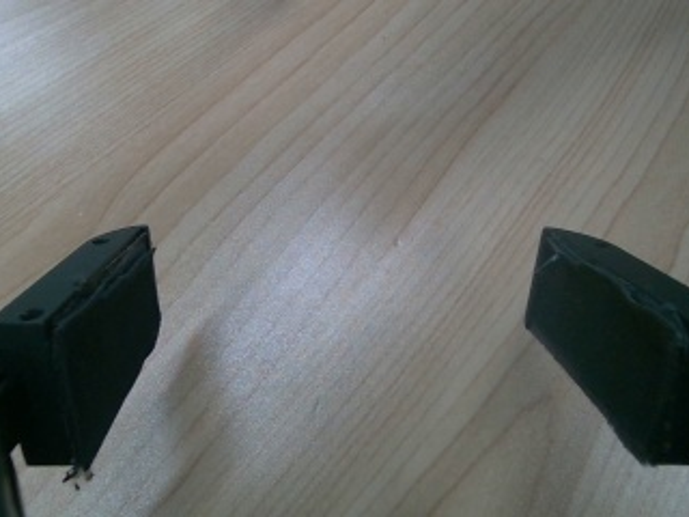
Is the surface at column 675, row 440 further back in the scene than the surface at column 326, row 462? nope
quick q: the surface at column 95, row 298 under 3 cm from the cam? nope
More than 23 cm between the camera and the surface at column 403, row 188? nope
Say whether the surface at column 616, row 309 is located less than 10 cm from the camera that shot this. yep
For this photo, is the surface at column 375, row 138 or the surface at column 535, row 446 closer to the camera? the surface at column 535, row 446
